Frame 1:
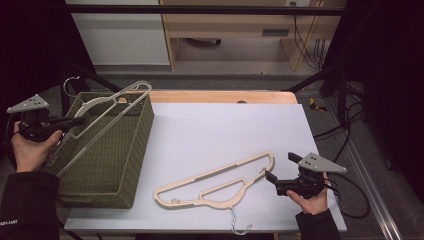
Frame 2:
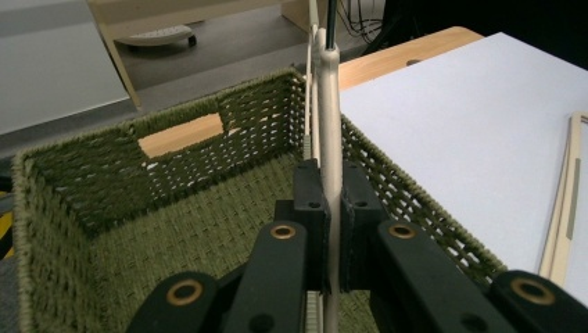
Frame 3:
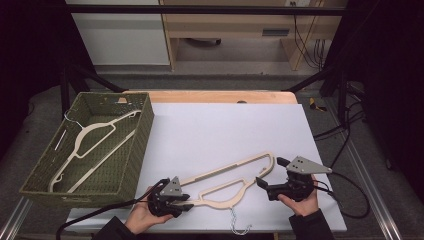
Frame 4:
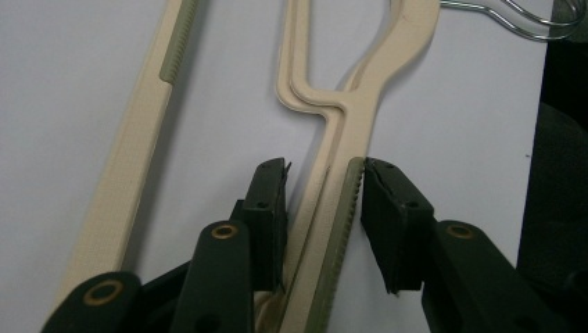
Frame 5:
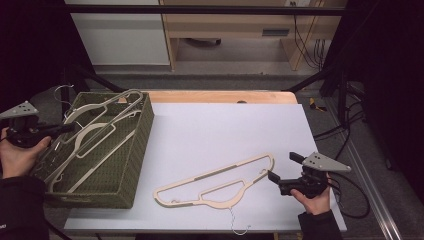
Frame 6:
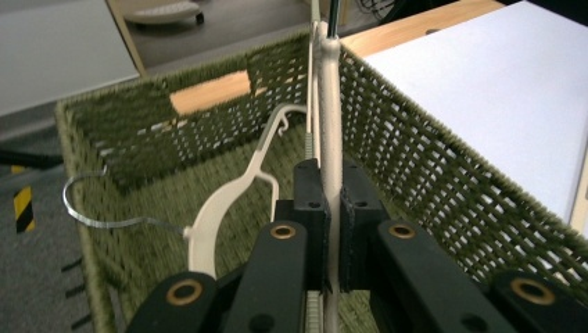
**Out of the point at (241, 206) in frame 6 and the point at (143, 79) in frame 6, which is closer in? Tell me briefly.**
The point at (143, 79) in frame 6, I think.

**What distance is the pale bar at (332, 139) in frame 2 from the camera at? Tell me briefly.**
Approximately 88 mm.

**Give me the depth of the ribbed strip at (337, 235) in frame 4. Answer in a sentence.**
Its depth is about 99 mm.

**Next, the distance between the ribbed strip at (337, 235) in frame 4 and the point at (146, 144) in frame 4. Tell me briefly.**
Around 75 mm.

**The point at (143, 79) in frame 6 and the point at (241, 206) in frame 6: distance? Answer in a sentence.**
I get 150 mm.

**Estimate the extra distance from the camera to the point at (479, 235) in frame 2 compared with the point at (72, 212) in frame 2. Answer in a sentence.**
I'd say 49 mm.

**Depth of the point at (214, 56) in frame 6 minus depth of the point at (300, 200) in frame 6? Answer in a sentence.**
The point at (214, 56) in frame 6 is 1416 mm farther back.

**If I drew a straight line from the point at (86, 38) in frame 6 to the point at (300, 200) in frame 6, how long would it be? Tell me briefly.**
approx 1354 mm

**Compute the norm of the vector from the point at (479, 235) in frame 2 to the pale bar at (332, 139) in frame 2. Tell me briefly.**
approx 322 mm

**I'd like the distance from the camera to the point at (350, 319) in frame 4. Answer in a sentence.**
The camera is 95 mm from the point at (350, 319) in frame 4.

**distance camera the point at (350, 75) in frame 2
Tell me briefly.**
565 mm from the camera.

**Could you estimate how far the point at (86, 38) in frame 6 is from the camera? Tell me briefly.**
1095 mm from the camera.

